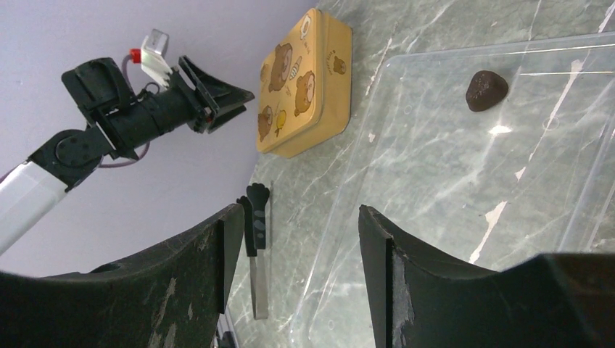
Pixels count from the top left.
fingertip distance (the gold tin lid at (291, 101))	0.338 m
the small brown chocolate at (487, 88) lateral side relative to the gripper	right
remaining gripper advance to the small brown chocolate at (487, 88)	0.138 m
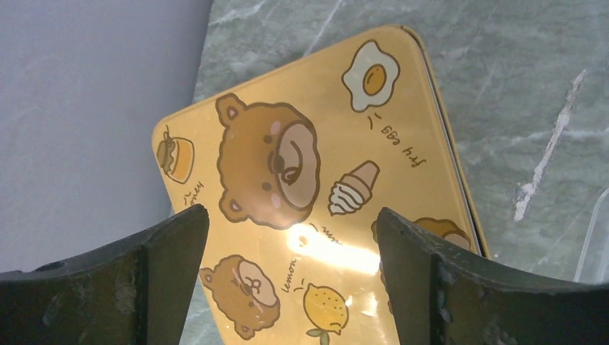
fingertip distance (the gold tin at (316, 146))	0.048 m
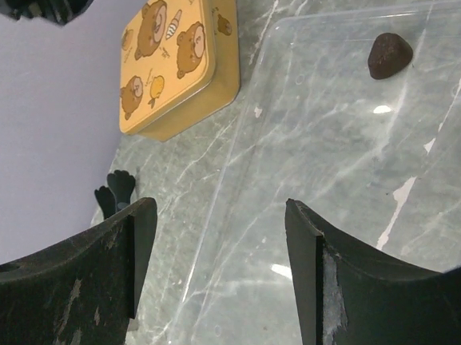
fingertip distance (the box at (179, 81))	0.274 m
